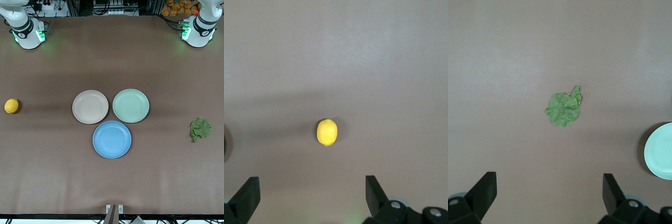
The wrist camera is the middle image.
Which direction, left or right, aligns the end effector with the lemon near (327, 132)?
My answer: right.

From this vantage point, how far off is the lemon near (327, 132)?
The lemon near (327, 132) sits about 0.539 meters away.

